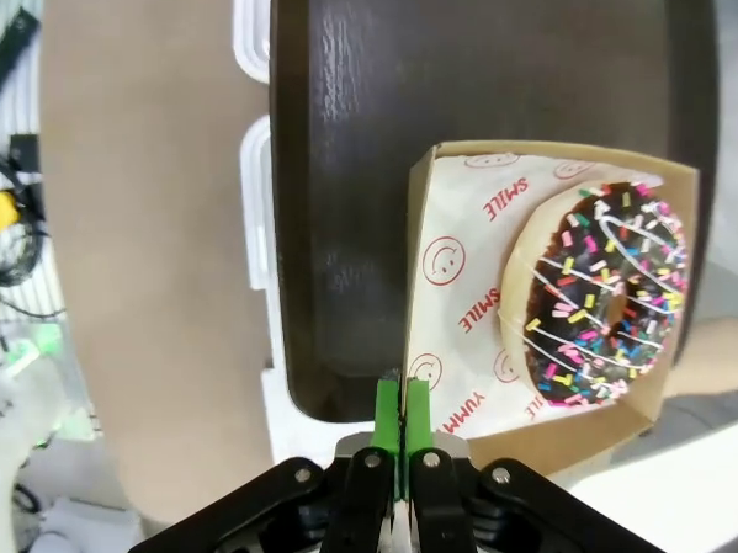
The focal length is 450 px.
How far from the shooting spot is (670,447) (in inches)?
27.39

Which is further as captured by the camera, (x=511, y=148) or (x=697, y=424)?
(x=697, y=424)

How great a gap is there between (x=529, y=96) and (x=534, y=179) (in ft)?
0.40

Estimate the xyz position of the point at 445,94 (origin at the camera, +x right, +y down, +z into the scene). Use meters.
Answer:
(0.042, -0.101, 0.231)

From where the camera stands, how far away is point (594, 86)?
0.769ft

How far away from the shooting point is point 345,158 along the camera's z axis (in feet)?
0.78

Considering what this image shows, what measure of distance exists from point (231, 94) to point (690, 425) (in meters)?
0.99

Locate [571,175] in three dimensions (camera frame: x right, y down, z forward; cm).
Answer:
(7.0, -3.6, 14.3)

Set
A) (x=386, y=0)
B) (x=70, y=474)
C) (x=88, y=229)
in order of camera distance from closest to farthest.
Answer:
(x=386, y=0) → (x=88, y=229) → (x=70, y=474)

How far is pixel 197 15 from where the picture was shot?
1.268 feet

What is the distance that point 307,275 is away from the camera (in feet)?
0.80

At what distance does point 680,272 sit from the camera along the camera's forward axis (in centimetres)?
14.2

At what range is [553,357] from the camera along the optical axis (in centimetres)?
14.3

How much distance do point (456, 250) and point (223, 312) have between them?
0.40 metres

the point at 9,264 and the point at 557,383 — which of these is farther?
the point at 9,264

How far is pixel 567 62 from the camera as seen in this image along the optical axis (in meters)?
0.23

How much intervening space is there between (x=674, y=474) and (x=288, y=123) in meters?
0.99
